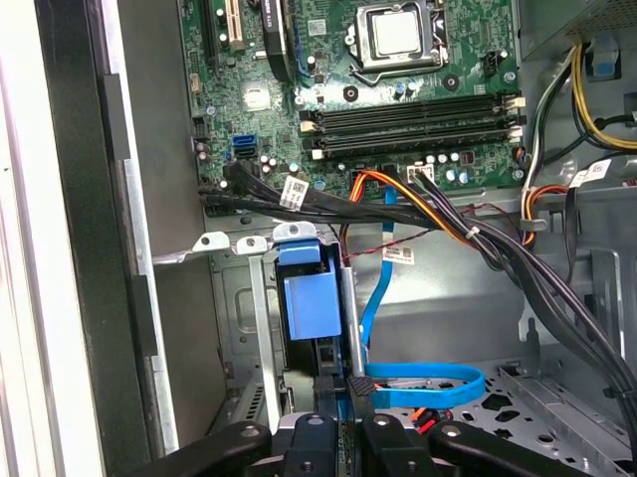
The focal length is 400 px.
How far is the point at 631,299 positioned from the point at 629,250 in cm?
2.6

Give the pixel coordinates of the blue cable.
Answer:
[428,397]

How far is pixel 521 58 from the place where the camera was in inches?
11.77

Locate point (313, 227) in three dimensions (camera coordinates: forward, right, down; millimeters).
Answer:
(158, -2, -7)

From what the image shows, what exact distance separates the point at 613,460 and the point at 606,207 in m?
0.129

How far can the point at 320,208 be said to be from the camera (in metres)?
0.233

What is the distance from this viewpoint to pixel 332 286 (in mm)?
162

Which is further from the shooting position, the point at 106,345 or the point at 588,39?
the point at 588,39

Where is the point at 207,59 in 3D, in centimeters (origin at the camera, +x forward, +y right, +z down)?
(28.9, -8.1, -13.7)

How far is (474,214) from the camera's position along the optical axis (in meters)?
0.305

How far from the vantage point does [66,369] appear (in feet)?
1.088

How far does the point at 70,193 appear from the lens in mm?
143

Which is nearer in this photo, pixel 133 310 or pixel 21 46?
pixel 133 310

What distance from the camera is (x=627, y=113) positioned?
0.300 meters

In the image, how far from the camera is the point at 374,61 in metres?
0.288

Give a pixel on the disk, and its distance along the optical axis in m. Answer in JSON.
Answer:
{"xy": [310, 303], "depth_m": 0.162}

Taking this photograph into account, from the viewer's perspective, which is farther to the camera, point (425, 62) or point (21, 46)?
point (21, 46)

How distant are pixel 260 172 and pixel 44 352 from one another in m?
0.241

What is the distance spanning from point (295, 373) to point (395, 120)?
200mm
